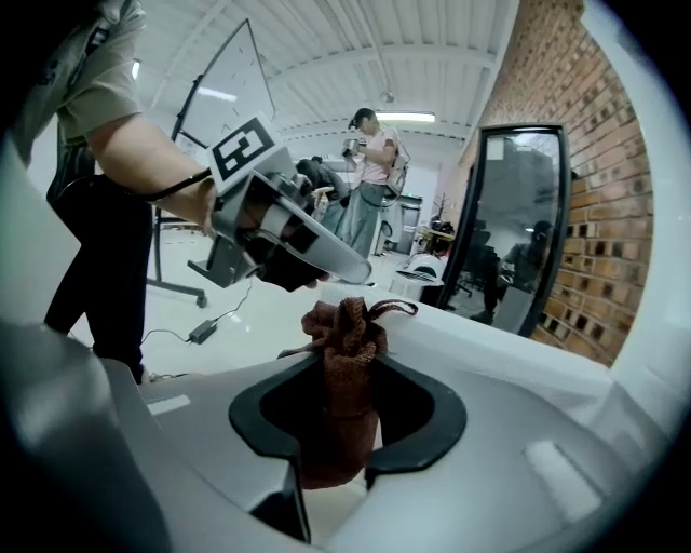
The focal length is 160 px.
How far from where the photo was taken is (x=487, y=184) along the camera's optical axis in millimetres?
482

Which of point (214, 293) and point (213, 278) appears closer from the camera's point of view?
point (213, 278)

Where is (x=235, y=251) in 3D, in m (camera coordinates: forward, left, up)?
(0.129, 0.101, 0.018)

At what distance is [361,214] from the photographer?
4.588 feet

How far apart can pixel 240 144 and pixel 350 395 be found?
0.202 meters

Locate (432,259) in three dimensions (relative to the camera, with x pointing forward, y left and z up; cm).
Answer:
(110.6, -61.6, 8.1)

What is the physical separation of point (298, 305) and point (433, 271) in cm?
89.0

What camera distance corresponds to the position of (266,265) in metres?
0.169

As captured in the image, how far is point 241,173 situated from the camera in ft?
0.322

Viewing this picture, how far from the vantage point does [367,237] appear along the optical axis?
1.465 meters

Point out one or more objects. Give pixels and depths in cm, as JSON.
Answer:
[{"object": "cloth", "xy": [346, 341], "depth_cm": 9.8}]

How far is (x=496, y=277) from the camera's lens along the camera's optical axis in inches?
18.87

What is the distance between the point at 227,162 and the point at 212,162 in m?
0.020

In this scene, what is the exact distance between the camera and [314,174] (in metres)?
2.064

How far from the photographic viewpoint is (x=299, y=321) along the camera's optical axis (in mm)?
737

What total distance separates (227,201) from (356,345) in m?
0.140

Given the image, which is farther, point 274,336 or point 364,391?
point 274,336

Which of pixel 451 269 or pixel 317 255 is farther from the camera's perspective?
pixel 451 269
